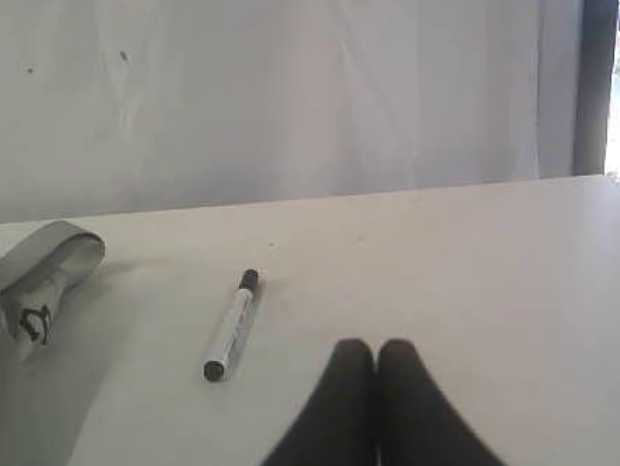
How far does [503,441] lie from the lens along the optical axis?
1.305 ft

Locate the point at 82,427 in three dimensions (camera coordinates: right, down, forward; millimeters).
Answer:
(-138, 118, 441)

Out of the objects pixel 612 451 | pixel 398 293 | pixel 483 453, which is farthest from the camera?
pixel 398 293

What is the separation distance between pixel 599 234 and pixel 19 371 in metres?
0.490

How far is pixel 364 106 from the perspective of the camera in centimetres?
76.5

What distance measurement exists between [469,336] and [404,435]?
0.424 metres

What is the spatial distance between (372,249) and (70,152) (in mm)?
380

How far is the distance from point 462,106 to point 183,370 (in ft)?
1.450

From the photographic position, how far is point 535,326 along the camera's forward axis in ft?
1.641

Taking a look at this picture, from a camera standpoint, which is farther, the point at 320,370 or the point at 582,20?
the point at 582,20

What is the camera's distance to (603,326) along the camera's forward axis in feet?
1.617

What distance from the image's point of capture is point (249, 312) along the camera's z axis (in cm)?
55.0

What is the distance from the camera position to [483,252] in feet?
2.006

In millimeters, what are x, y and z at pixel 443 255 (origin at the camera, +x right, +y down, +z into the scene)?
(119, 20, 614)

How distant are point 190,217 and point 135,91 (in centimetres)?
15.4

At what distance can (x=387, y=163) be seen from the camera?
0.793m

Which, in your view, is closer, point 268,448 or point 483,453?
point 483,453

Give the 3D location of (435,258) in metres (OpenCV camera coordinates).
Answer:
(0.111, 0.023, 0.610)

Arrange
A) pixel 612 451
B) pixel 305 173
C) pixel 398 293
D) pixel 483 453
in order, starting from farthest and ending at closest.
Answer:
1. pixel 305 173
2. pixel 398 293
3. pixel 612 451
4. pixel 483 453

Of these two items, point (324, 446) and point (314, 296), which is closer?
point (324, 446)

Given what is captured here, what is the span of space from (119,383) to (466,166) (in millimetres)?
471

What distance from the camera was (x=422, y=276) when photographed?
0.580 m

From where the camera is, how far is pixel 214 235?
0.690m
